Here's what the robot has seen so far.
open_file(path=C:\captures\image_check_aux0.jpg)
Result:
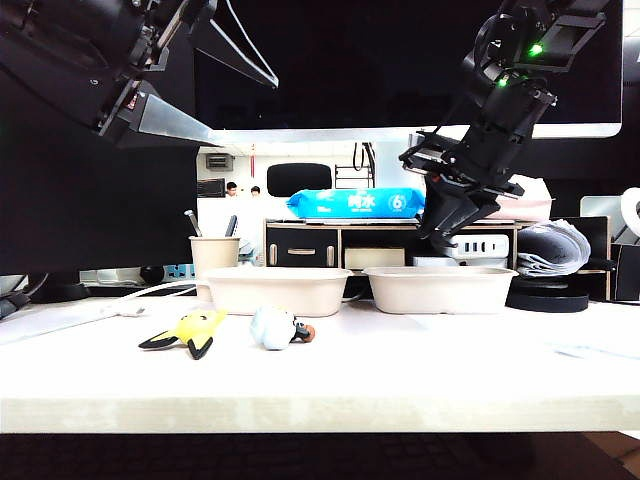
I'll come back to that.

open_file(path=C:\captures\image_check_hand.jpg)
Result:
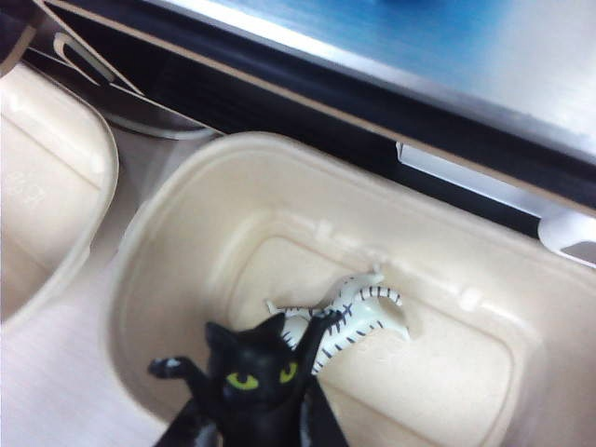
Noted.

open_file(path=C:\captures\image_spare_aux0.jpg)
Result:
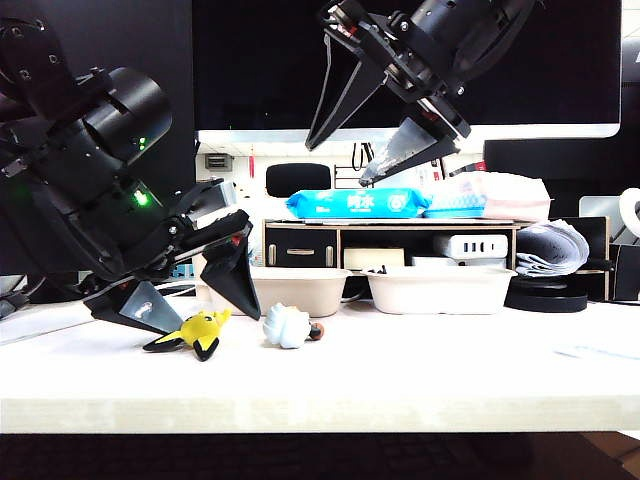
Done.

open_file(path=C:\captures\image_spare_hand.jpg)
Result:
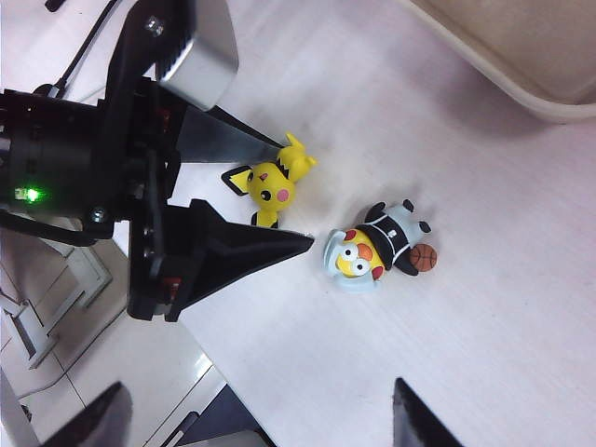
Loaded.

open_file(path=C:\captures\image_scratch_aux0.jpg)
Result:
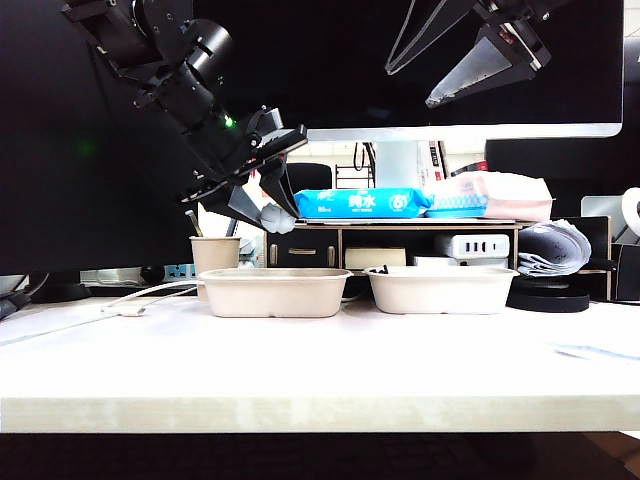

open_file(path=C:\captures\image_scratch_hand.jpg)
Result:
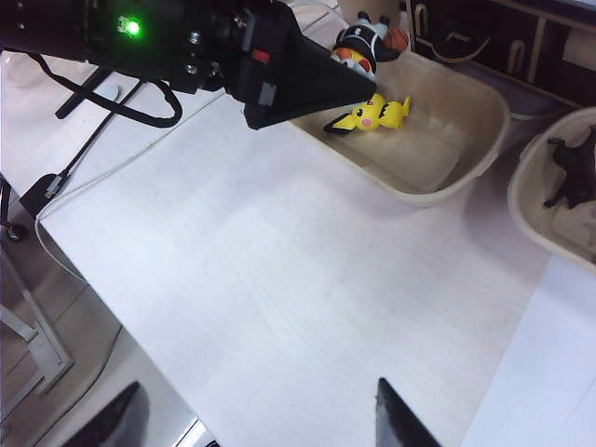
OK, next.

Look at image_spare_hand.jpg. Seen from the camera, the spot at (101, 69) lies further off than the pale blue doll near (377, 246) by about 15.5 cm.
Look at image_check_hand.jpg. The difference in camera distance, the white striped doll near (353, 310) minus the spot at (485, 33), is 9.4 cm.
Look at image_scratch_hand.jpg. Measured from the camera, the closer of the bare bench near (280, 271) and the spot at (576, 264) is the spot at (576, 264).
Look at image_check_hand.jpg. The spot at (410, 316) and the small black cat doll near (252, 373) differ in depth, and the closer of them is the small black cat doll near (252, 373).
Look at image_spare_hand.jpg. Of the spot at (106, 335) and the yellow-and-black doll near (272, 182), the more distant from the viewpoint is the spot at (106, 335).
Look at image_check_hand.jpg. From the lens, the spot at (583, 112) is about 8.0 cm away.
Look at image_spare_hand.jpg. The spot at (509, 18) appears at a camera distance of 25.8 cm.
